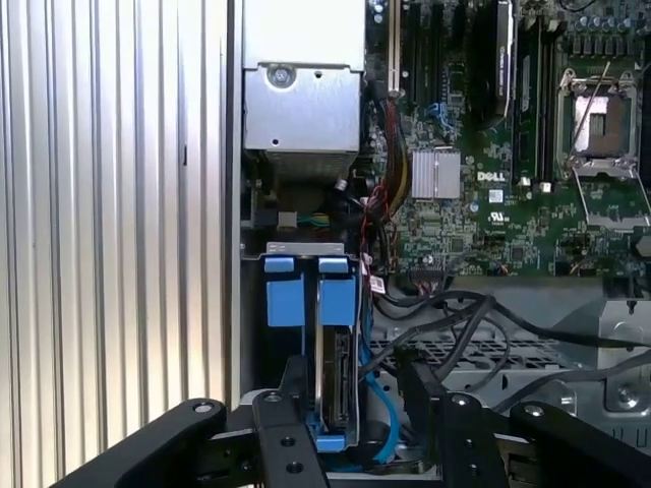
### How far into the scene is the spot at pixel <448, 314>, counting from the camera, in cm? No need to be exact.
38

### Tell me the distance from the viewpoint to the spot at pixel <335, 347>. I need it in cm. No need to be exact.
24

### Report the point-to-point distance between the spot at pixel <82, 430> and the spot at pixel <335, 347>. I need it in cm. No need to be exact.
30

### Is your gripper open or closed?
My gripper is open, with a gap between its fingers.

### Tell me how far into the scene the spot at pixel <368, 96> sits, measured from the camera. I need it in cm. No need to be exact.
31

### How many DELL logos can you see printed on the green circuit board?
There is one DELL logo on the green board.

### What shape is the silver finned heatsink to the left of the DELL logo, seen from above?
Roughly square

